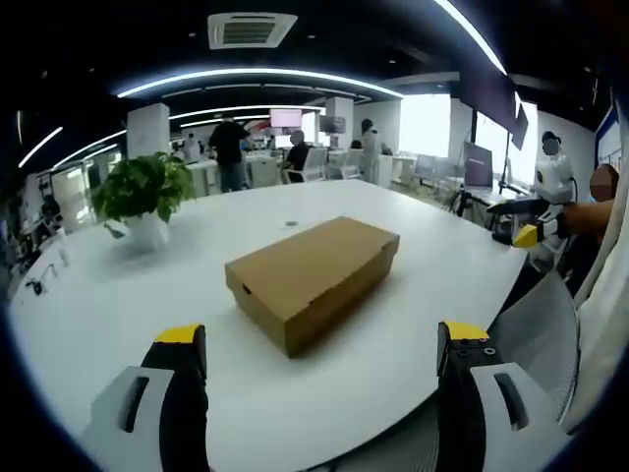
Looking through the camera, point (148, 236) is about 465 mm away.
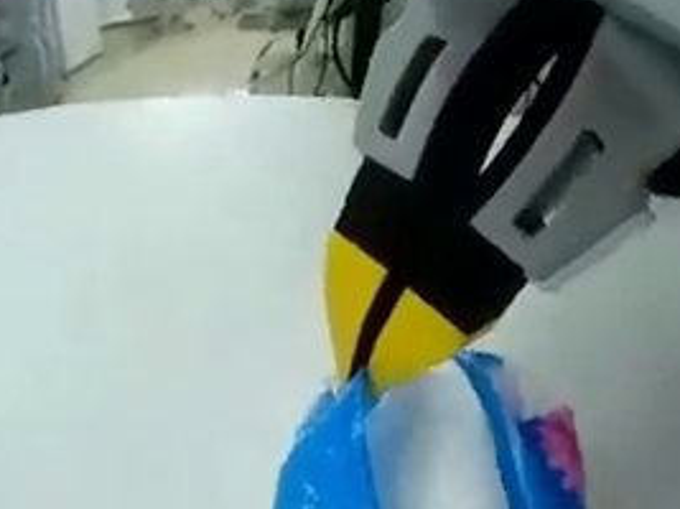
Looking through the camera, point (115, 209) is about 358 mm away.
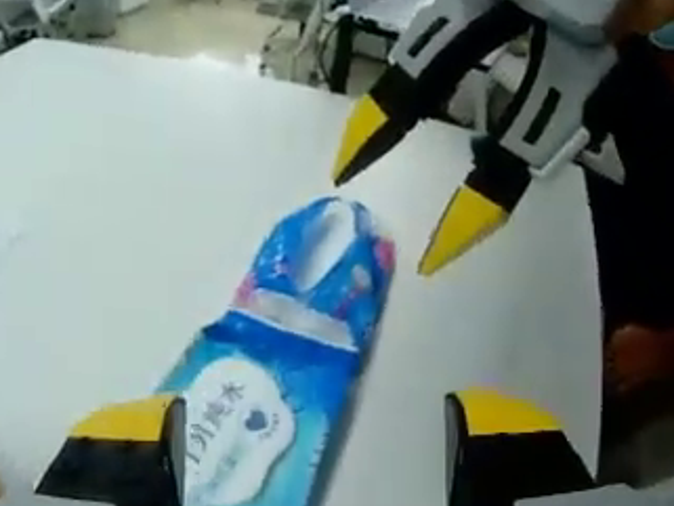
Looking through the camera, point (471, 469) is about 80 mm away.
